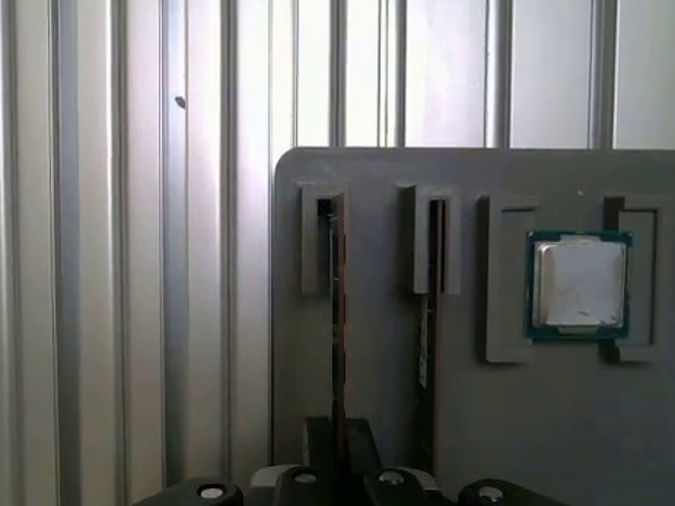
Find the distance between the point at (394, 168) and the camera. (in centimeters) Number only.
20.2
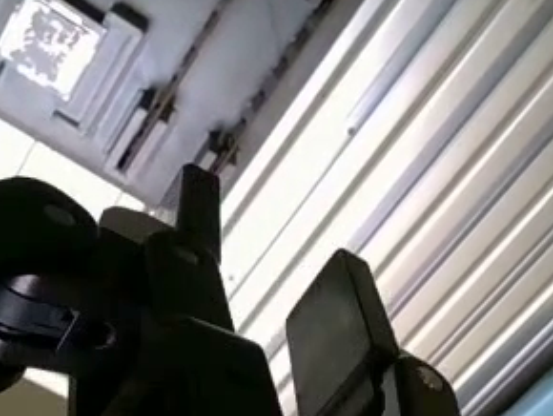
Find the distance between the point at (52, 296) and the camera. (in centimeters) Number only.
9.9
